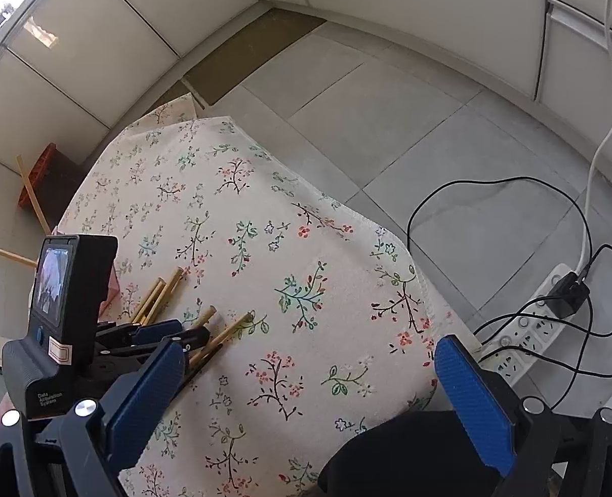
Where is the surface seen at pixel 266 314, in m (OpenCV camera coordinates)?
(-0.033, 0.054, 0.254)

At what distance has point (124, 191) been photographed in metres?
0.429

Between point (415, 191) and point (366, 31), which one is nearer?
point (415, 191)

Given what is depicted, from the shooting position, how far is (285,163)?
666 mm

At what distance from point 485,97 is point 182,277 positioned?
0.652 meters

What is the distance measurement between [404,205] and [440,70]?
1.236 feet

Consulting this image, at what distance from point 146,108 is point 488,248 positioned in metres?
1.296

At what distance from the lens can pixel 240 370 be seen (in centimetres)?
24.5

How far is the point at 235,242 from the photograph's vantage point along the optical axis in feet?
0.962

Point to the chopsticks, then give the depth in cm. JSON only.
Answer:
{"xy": [164, 294], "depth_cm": 30.3}

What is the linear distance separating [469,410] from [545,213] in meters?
0.495

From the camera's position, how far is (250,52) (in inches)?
36.91

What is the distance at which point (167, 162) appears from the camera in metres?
0.403

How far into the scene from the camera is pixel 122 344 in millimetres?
220

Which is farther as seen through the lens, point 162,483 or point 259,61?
point 259,61

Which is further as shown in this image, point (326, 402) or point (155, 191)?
point (155, 191)

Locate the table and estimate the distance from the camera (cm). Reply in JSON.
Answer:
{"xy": [265, 249], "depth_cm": 27.5}

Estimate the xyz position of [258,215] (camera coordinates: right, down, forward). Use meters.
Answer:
(-0.044, -0.031, 0.292)

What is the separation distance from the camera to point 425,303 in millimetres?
208

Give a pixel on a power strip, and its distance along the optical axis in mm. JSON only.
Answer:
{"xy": [533, 321], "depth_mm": 346}
